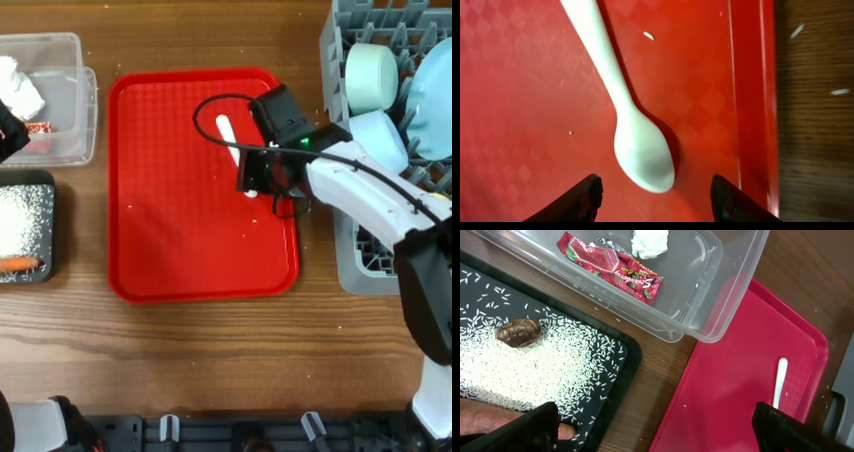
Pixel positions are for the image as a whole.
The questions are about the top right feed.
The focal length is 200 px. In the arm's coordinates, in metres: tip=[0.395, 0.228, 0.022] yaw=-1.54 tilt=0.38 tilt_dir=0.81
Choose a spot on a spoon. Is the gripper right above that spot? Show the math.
Spoon: pixel (629, 133)
Going straight down, the gripper lands at: (665, 163)
Error right in the image ≈ -0.022 m
Error up in the image ≈ 0.017 m
Image right, in the arm's axes = (cos(yaw), sin(yaw)) = (cos(-1.54), sin(-1.54)) = (0.031, -1.000)
Image up, in the arm's axes = (-sin(yaw), cos(yaw)) = (1.000, 0.031)
Move = error right × image right + error up × image up = -0.022 × (0.031, -1.000) + 0.017 × (1.000, 0.031) = (0.016, 0.023) m
Goal = tip + move = (0.395, 0.228) + (0.016, 0.023) = (0.411, 0.251) m
Distance to move = √(0.016² + 0.023²) = 0.028 m
Lined up (within 0.02 m)? 0.028 ≥ 0.02, so no
